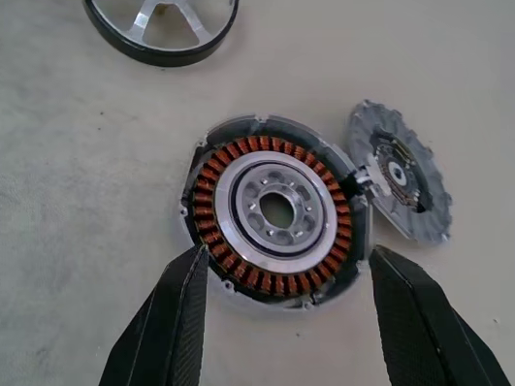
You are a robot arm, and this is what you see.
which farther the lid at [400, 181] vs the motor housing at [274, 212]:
The lid.
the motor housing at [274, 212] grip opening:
9.0 cm.
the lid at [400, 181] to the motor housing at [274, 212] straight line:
8.3 cm.
